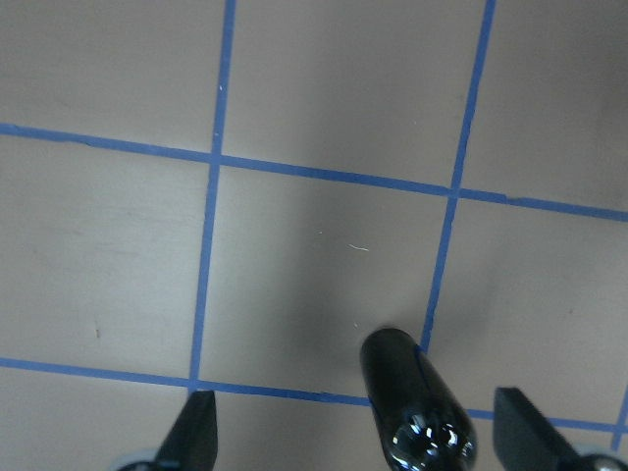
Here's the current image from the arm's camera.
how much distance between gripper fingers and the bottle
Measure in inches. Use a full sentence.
From the fingertips, the distance to the bottle comes to 7.7 in.
